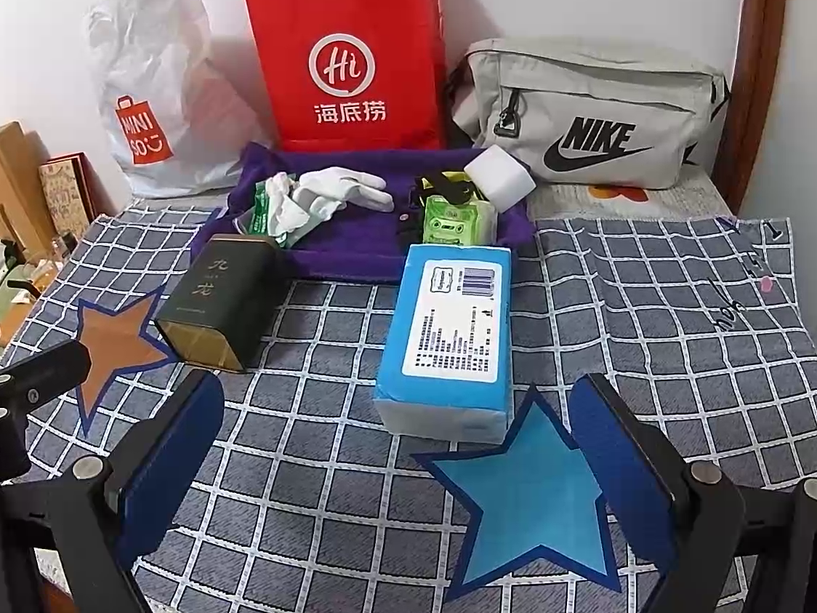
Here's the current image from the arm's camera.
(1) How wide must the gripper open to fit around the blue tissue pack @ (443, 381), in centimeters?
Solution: 8.7 centimeters or so.
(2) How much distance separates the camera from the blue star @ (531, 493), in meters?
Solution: The camera is 0.263 meters from the blue star @ (531, 493).
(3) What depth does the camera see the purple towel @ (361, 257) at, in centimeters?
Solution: Looks like 41.8 centimeters.
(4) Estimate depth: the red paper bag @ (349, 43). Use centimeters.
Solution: Roughly 49.8 centimeters.
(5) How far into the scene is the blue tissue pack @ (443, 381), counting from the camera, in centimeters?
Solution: Approximately 28.5 centimeters.
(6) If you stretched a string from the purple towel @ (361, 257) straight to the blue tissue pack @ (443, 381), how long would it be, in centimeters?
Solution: Close to 16.8 centimeters.
